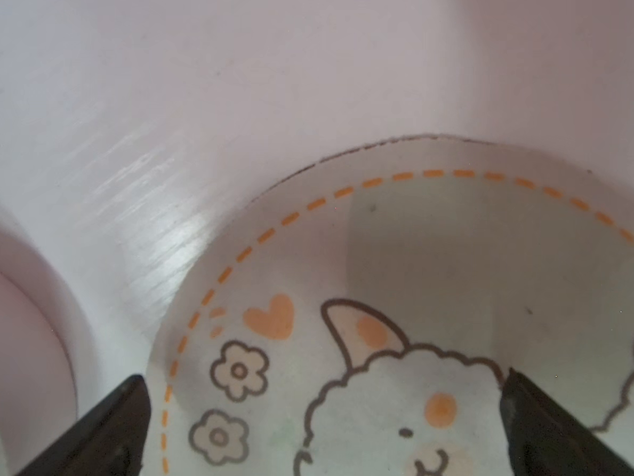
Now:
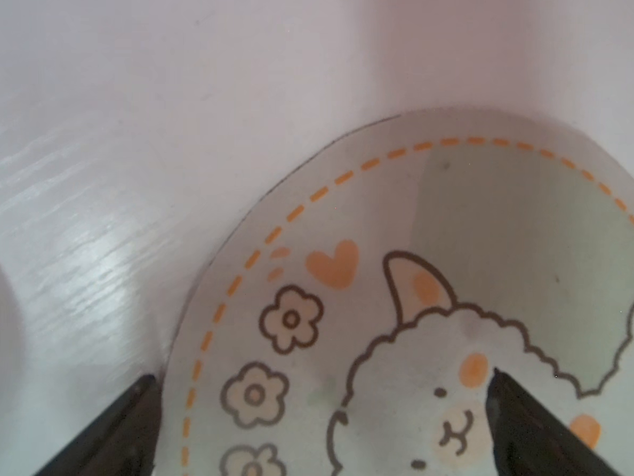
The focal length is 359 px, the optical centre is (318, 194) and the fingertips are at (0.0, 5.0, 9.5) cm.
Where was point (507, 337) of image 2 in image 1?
[475, 376]
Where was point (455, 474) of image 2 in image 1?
out of view
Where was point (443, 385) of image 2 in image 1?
[408, 426]
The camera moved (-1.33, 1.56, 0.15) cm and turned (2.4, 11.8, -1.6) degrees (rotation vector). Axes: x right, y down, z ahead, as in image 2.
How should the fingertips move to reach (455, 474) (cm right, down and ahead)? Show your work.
In image 1: out of view, so can't triangulate
Depth ≈ 11.3 cm
Right of the camera ≈ 4.3 cm
Down from the camera ≈ 8.3 cm
Offset = (right, down, depth) - fingertips = (4.3, 8.3, 11.3) - (0.0, 5.0, 9.5) = (4.3, 3.3, 1.8) cm
Between the fingers? no
